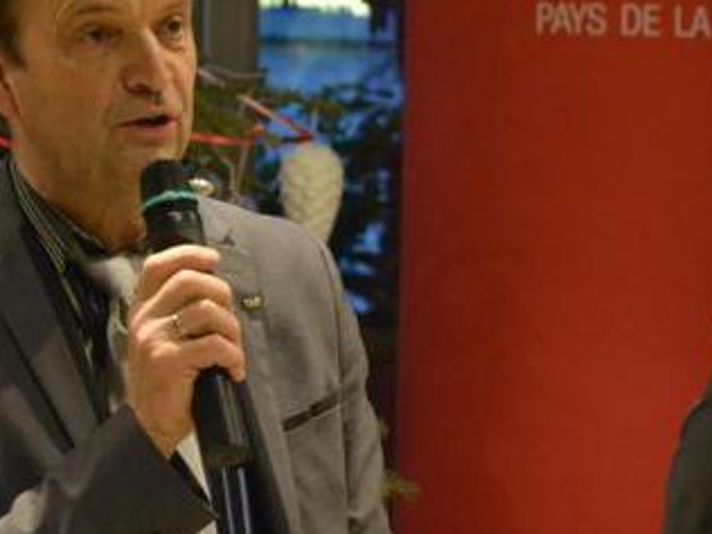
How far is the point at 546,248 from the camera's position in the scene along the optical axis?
13.7 feet

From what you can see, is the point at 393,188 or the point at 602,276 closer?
the point at 602,276

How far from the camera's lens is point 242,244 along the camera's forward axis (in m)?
2.14

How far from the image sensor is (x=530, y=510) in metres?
4.23

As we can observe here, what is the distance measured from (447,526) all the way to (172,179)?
8.36 ft

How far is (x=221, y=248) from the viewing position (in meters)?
2.12

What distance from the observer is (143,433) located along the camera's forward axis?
1.80 meters

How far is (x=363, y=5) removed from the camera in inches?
213

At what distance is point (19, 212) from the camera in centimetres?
202

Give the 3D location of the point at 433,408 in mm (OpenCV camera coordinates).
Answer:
(152, 276, 4341)

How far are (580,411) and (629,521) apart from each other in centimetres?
23

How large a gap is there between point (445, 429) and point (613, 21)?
86 cm

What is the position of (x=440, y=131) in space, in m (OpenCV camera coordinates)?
(0.16, -0.26, 4.29)

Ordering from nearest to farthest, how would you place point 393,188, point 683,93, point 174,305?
1. point 174,305
2. point 683,93
3. point 393,188

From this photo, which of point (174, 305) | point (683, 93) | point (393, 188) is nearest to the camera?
point (174, 305)

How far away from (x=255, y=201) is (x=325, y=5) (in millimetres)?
1265

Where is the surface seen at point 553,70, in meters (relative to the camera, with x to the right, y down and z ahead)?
(0.37, -0.37, 4.13)

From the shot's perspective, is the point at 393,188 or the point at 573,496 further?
the point at 393,188

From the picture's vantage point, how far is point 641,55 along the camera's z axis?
13.5 feet

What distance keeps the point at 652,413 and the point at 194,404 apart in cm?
252

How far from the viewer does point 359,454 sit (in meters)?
2.18

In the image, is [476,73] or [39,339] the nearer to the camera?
[39,339]

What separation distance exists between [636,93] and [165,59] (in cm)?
226
